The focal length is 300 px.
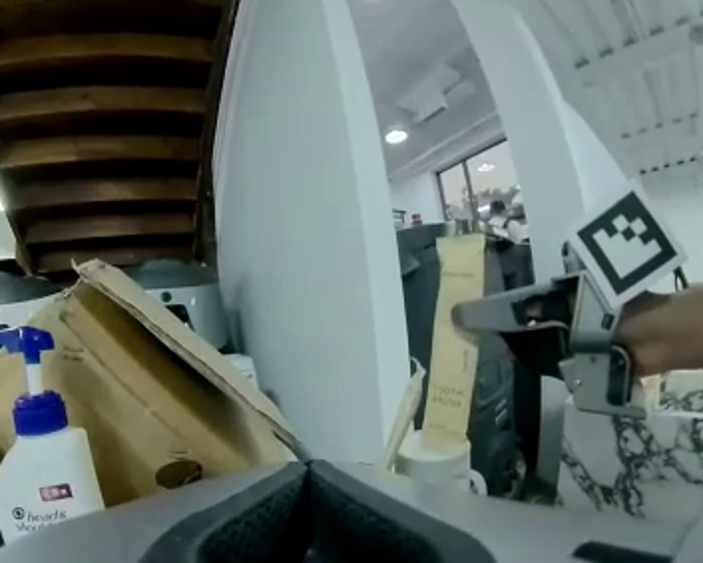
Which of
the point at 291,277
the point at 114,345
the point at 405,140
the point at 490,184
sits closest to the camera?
the point at 114,345

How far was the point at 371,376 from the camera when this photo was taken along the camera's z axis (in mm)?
645

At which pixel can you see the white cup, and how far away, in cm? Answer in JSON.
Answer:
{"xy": [435, 464], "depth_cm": 26.0}

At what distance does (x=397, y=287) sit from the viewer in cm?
68.4

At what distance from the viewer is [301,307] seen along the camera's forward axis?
0.94 metres

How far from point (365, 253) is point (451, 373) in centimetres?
40.3

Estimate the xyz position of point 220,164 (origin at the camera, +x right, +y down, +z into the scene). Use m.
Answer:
(-0.919, -0.871, 1.989)

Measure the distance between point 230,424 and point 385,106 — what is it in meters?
6.44

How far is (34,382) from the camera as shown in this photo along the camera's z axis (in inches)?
4.82

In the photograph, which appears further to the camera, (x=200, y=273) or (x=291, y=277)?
(x=200, y=273)

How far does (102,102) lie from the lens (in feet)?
3.54

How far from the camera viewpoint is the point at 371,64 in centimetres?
447.1

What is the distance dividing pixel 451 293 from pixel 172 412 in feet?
0.94

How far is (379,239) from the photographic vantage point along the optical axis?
678 mm

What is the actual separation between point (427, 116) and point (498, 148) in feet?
4.99

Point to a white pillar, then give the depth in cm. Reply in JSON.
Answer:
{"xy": [291, 199], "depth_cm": 96.9}

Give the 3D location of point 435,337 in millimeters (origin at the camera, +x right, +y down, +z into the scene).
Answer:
(88, 56, 307)

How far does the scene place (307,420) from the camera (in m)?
0.94

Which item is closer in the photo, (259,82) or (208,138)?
(259,82)
